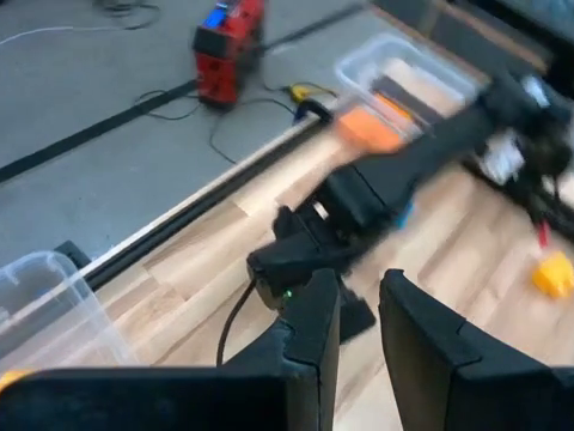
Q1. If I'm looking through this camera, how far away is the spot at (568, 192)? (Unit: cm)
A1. The depth is 73.7 cm.

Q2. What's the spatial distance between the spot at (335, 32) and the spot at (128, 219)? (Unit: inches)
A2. Looks like 68.0 in.

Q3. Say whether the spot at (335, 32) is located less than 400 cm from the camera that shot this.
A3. yes

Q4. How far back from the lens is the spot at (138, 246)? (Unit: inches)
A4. The spot at (138, 246) sits about 23.3 in away.

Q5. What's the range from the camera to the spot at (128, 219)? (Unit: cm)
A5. 158.0 cm or so.

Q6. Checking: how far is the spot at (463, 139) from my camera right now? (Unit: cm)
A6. Depth: 36.3 cm.

